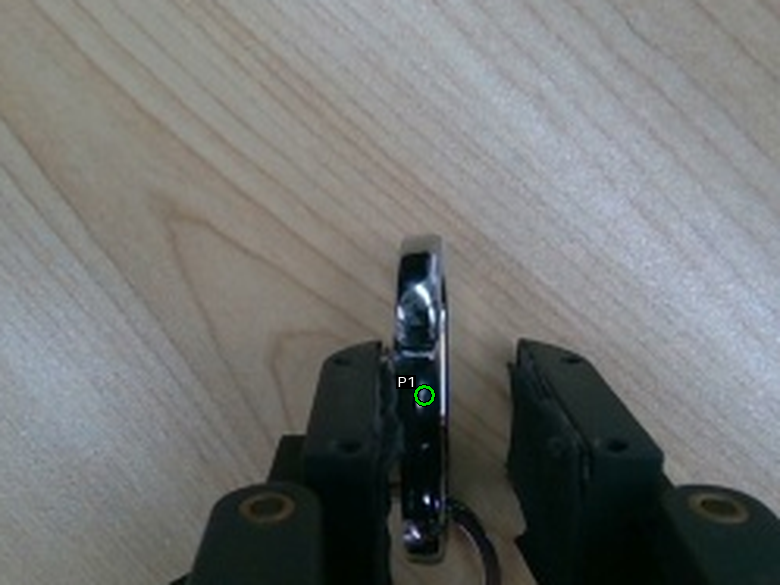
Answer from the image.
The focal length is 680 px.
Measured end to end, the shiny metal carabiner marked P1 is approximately 4 cm.
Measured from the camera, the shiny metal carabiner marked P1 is 8 cm away.
